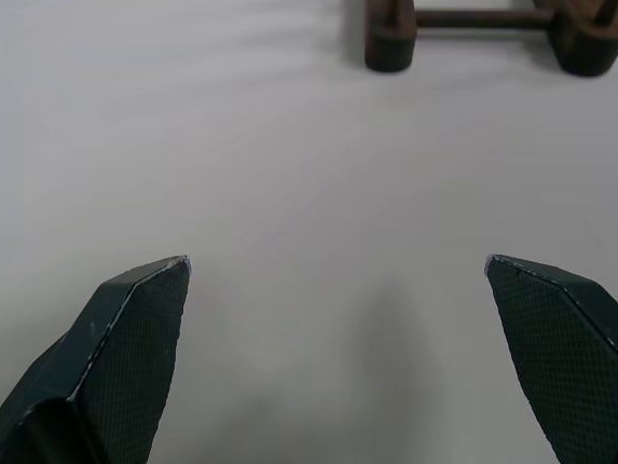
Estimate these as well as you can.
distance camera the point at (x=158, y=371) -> It's 78mm away.
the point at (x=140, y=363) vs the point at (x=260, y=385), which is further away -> It's the point at (x=260, y=385).
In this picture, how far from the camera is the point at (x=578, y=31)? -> Looks like 184mm.
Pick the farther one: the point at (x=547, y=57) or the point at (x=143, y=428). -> the point at (x=547, y=57)
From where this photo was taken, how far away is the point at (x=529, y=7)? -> The point at (x=529, y=7) sits about 223mm away.
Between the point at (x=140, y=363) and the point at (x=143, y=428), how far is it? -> approx 11mm
